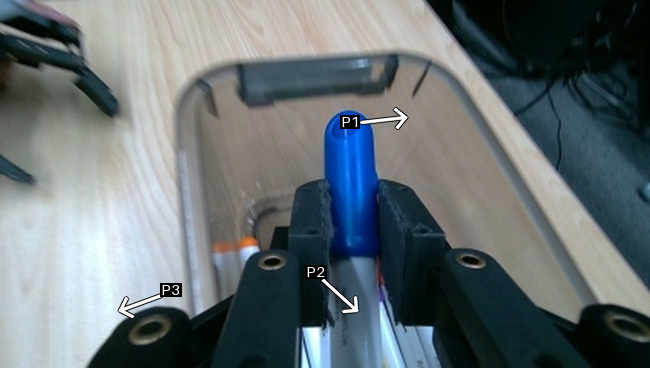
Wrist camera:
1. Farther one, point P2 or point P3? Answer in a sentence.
Out of point P2 and point P3, the one further from the camera is point P3.
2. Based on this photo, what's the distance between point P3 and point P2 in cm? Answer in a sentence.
The 3D distance between point P3 and point P2 comes to 21.3 cm.
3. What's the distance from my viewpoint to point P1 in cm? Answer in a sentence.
Along the camera's viewing axis, point P1 is 23.0 cm out.
